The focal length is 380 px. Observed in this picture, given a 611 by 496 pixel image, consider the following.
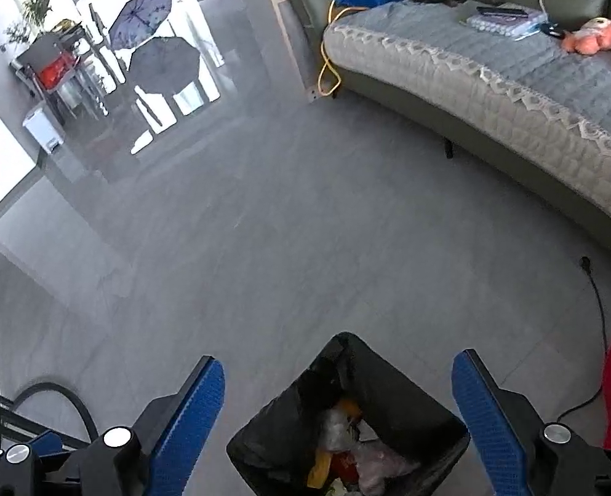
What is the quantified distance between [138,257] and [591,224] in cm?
146.6

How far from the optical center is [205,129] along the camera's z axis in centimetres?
181.4

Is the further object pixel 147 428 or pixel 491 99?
pixel 491 99

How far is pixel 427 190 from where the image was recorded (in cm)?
114.0

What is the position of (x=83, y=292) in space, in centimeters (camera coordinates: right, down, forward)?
(-90.9, 17.1, 134.5)

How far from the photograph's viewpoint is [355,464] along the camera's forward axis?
680 mm

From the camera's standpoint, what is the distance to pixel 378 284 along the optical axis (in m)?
0.993

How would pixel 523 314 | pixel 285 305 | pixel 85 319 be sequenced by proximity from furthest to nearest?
1. pixel 85 319
2. pixel 285 305
3. pixel 523 314

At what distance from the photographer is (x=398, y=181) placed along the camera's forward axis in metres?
1.196

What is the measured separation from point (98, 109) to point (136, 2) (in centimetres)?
143.0

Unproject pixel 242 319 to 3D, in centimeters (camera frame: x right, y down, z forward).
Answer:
(-18.0, 20.2, 104.9)

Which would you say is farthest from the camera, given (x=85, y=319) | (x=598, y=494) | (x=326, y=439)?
(x=85, y=319)

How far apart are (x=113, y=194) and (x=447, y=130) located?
1.570 meters

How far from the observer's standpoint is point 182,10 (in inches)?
154.43

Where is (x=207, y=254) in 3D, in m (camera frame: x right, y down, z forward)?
(-0.332, 0.019, 1.250)

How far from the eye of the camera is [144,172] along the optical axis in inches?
69.20

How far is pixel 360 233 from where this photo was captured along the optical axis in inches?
43.81

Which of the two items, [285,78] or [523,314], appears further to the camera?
[285,78]

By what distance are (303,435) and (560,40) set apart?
1.238 metres

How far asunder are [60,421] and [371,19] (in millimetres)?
1712

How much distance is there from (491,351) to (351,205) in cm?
62.5

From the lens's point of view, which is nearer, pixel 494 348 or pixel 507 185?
pixel 494 348

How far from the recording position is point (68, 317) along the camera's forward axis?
1286mm
